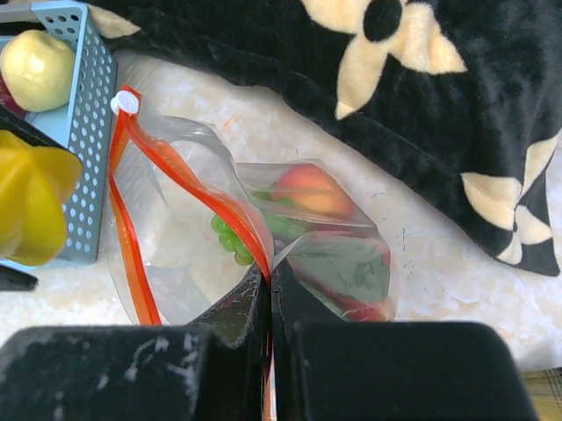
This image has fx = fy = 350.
[INFO] larger camera distance the surface at (x=451, y=202) or the surface at (x=107, y=288): the surface at (x=107, y=288)
[INFO] the surface at (x=448, y=224) observed depth: 0.365 m
[INFO] the surface at (x=270, y=67) → the surface at (x=546, y=309) length: 0.363 m
[INFO] measured depth of the surface at (x=546, y=309): 0.336 m
[INFO] depth reading for the surface at (x=65, y=257): 0.315 m
